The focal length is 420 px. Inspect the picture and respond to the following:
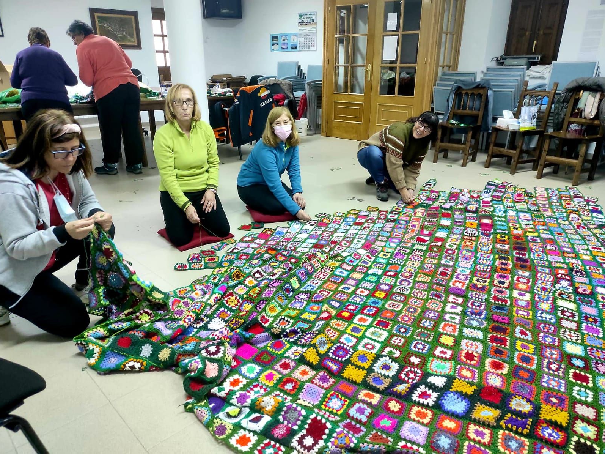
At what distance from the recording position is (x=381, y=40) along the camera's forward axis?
5872 millimetres

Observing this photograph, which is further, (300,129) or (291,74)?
(291,74)

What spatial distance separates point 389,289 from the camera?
2.12 metres

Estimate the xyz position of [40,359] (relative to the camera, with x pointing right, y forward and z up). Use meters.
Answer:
(-1.04, 1.68, -0.53)

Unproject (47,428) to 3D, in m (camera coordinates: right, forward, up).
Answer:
(-0.82, 1.36, -0.65)

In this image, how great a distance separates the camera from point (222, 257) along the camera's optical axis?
8.23ft

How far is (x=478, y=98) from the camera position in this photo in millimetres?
4989

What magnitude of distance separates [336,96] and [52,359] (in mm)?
5708

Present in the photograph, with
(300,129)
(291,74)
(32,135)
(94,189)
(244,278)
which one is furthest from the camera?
(291,74)

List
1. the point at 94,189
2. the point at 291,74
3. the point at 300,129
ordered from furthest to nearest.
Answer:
the point at 291,74 > the point at 300,129 > the point at 94,189

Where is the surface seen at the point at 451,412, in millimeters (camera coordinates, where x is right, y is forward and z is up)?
(478, 1360, -593)

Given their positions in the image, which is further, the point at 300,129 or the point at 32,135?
the point at 300,129

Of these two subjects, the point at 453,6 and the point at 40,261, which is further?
the point at 453,6

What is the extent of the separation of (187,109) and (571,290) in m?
2.30

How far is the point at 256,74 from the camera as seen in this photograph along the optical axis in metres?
9.10

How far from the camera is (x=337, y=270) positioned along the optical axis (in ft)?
7.60

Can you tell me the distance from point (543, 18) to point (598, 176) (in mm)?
4241

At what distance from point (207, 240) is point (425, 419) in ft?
5.88

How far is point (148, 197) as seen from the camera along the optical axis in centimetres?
370

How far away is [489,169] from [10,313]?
14.5ft

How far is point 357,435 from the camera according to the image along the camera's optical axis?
127cm

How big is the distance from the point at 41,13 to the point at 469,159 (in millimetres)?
6904

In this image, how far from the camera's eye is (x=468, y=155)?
4778 mm
